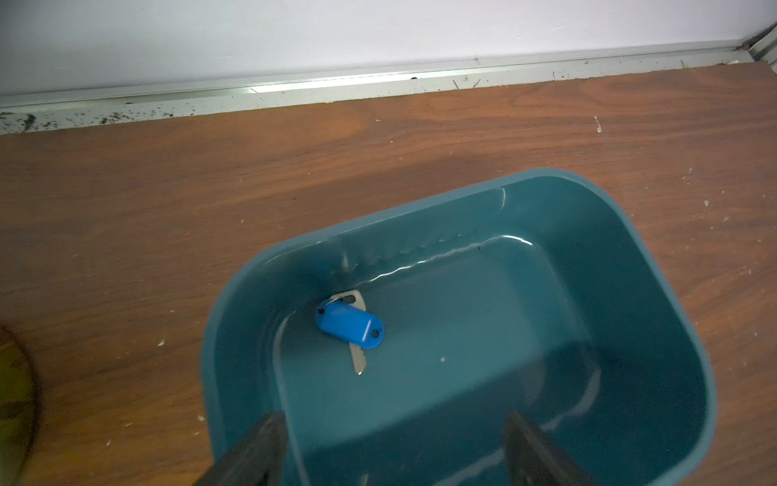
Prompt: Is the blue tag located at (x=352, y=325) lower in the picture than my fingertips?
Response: no

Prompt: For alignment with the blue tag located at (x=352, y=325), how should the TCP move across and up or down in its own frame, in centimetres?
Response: left: 2 cm, then down: 3 cm

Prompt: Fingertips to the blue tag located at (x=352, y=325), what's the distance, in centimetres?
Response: 9 cm

